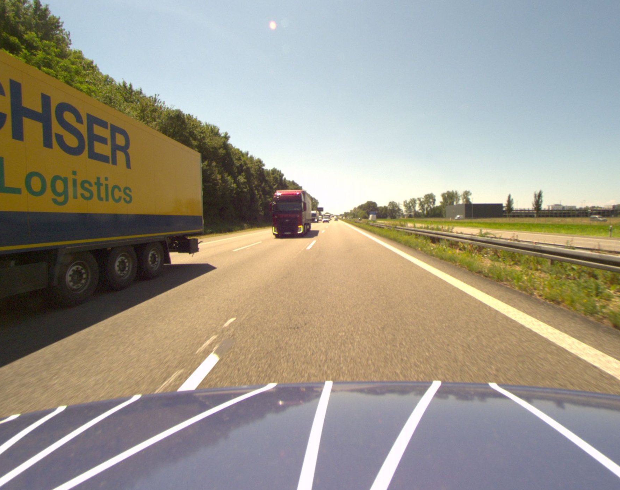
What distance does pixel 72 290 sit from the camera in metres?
6.16

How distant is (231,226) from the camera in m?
43.3

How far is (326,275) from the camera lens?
9165 mm

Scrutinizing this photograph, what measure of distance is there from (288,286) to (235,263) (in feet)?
16.4

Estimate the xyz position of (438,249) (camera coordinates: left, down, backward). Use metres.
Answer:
(-5.52, 0.17, -13.27)

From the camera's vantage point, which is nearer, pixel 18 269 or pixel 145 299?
pixel 18 269

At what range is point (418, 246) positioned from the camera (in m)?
14.6

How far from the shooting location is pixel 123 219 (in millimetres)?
7421

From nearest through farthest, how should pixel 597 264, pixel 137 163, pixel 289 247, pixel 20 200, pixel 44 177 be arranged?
pixel 20 200 → pixel 44 177 → pixel 597 264 → pixel 137 163 → pixel 289 247

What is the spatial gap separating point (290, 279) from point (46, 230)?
16.9 feet

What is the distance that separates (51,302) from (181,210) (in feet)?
13.0

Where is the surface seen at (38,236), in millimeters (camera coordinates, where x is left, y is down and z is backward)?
(4257, -155, -5337)

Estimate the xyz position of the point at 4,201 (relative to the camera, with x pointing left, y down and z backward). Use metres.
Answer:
(4.31, -0.64, -4.79)

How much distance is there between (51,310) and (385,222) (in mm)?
28591

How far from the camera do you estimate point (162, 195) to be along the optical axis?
9.08m

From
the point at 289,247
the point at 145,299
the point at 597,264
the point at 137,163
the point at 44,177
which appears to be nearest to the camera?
the point at 44,177

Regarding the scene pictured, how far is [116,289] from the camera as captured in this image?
7369mm

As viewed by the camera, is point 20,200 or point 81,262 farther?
point 81,262

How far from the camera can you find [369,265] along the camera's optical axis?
1066 centimetres

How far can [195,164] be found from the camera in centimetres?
1127

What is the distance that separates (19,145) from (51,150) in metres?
0.54

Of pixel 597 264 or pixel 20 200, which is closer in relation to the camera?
pixel 20 200

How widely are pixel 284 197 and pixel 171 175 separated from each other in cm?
1644
